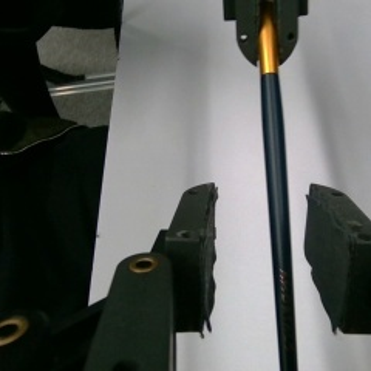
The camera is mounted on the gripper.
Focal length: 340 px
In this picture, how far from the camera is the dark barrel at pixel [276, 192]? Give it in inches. roughly 4.4 inches
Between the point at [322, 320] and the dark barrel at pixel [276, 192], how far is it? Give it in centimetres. roughly 14.0 centimetres
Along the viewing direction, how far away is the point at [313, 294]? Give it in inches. roughly 8.5 inches
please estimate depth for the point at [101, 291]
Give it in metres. roughly 0.250 metres
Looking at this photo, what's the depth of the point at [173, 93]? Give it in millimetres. roughly 334 millimetres
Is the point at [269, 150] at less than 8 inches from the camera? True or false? true
